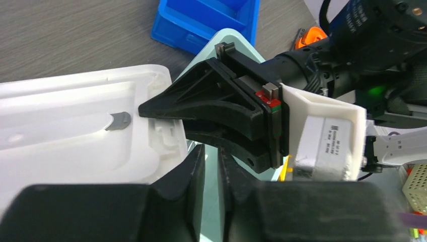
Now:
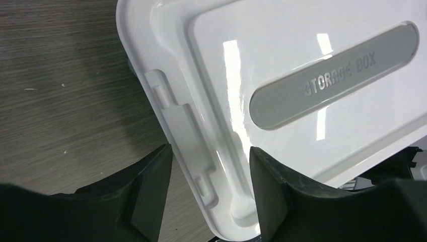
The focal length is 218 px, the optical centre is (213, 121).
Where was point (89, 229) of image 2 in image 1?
on the gripper
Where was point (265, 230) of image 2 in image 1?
on the gripper
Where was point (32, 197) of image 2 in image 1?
on the gripper
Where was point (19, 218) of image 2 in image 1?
on the gripper
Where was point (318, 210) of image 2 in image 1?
on the gripper
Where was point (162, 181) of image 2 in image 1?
on the gripper
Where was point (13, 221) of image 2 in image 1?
on the gripper
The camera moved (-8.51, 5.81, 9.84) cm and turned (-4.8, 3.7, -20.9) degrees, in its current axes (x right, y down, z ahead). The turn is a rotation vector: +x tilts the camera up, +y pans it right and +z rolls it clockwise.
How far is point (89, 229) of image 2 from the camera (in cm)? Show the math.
In image 1: it moves with the camera, so can't triangulate
Depth by eye: about 5.5 cm
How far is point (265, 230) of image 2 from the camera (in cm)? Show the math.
In image 1: it moves with the camera, so can't triangulate
Depth by eye: about 10.1 cm
